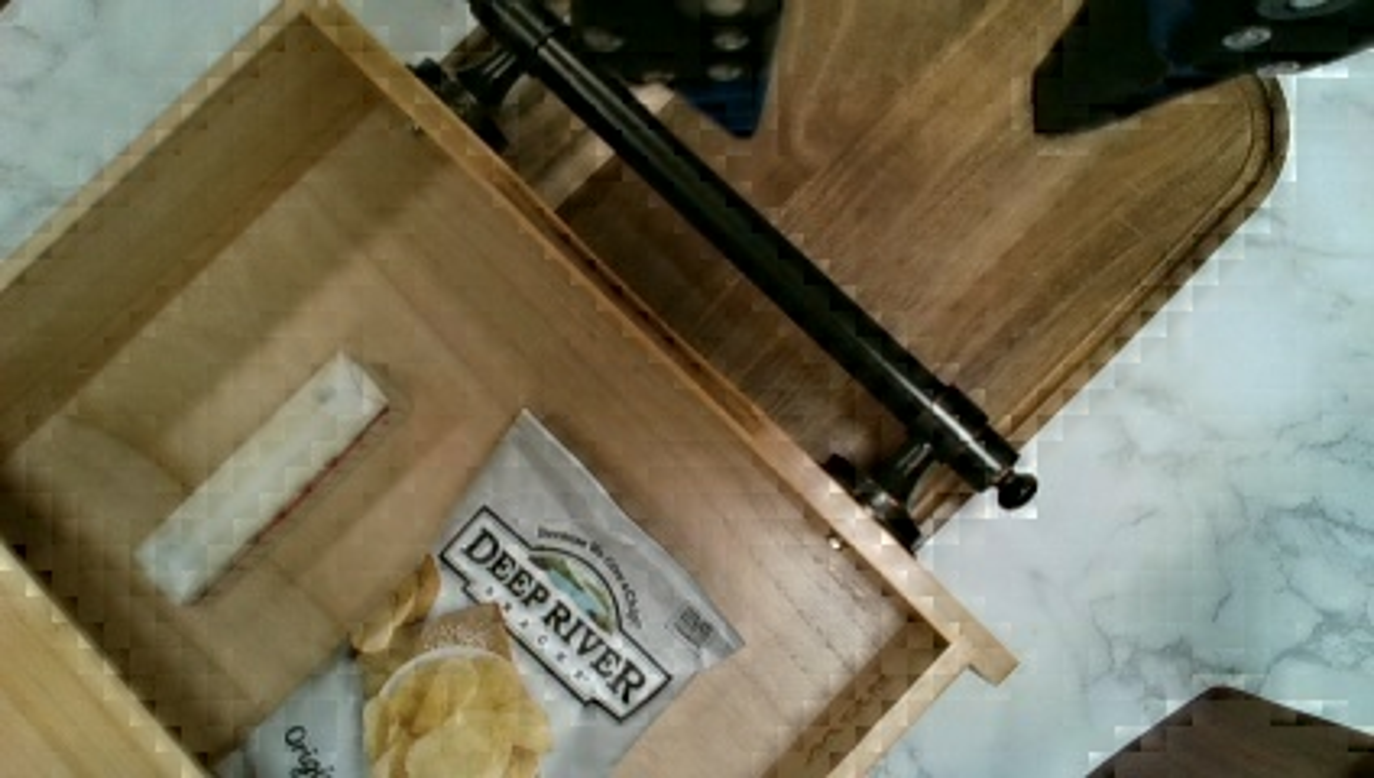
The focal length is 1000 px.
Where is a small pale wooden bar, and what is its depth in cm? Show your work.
Location: (257, 478)
Opposite edges: (154, 585), (365, 375)
Size in the image = sqrt((365 - 154)**2 + (585 - 375)**2) = 298 px
Actual size ~ 11.9 cm
Depth = focal length * actual size / size in the image = 1000 * 11.9 / 298 = 39.9 cm
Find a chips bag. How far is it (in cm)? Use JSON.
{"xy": [552, 633], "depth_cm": 38.7}
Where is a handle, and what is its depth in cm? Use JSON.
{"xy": [763, 270], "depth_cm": 38.2}
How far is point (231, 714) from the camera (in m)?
0.420
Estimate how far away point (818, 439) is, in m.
0.441
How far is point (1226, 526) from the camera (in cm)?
43.6
